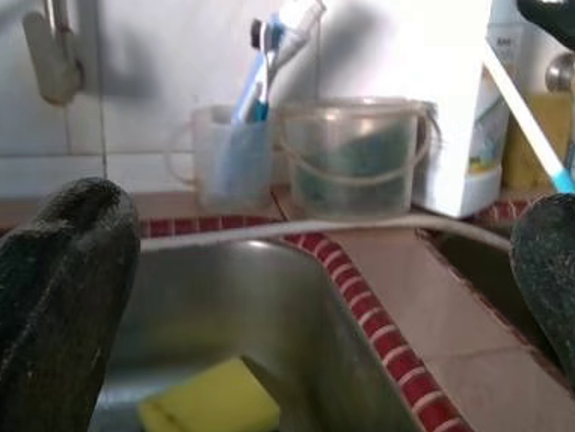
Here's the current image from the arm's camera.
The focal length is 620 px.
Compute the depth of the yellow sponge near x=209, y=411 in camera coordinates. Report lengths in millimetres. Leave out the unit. 485
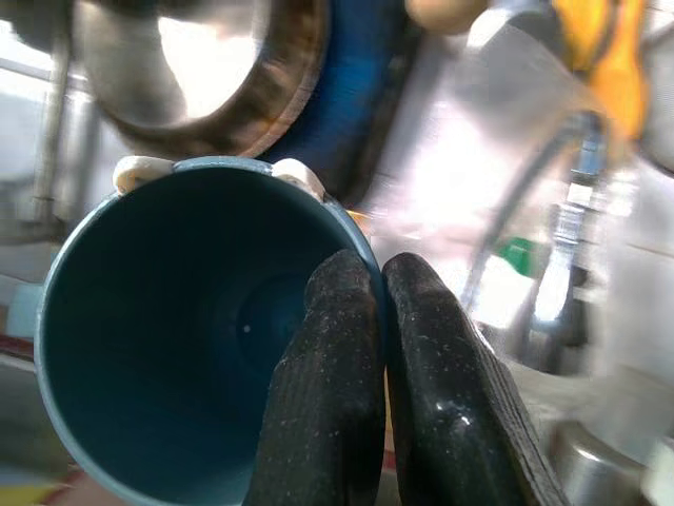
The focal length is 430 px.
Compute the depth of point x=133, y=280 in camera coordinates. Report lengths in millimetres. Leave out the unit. 130
